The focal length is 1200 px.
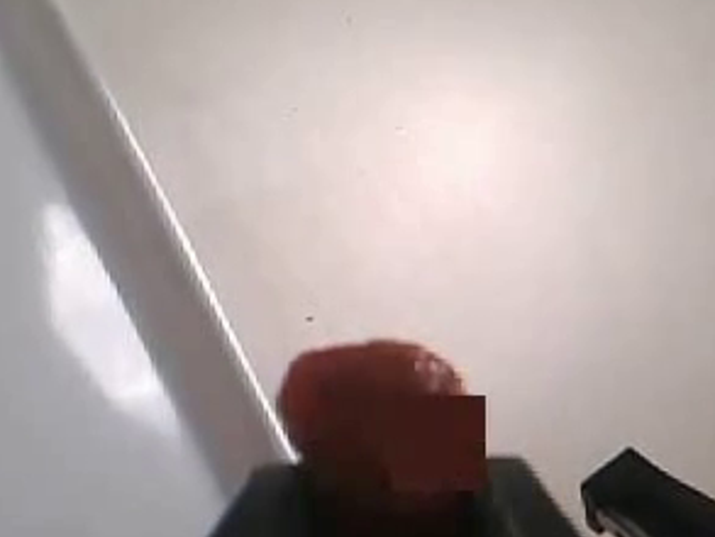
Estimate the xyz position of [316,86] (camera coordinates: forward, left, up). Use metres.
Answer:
(0.384, 0.013, 0.058)

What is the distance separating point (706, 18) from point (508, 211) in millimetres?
282

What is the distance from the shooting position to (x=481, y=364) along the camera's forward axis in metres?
0.412

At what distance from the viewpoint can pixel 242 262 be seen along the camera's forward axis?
13.28 inches

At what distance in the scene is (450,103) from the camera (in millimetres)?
443

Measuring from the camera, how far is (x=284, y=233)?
0.354 m

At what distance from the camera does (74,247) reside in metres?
0.292

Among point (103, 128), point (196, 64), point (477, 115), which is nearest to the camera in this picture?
point (103, 128)

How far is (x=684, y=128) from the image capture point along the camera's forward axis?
0.603 meters

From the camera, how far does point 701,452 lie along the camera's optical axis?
0.520 meters

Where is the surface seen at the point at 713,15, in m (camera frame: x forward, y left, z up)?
(0.680, -0.203, 0.144)

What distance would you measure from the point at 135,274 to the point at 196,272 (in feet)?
0.054

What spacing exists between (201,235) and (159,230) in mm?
22

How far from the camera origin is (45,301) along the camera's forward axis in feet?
0.923

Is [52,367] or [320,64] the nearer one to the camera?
[52,367]

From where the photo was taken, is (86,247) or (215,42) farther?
(215,42)

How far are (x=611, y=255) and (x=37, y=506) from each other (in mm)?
304

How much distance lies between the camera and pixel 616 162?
0.534 metres

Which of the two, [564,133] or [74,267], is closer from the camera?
[74,267]

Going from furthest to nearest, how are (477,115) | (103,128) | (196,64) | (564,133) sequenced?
(564,133)
(477,115)
(196,64)
(103,128)

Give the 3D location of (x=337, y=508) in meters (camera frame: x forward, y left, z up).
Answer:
(0.120, 0.002, -0.024)

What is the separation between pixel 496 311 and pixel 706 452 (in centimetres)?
15.3

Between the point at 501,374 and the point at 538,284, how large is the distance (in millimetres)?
51
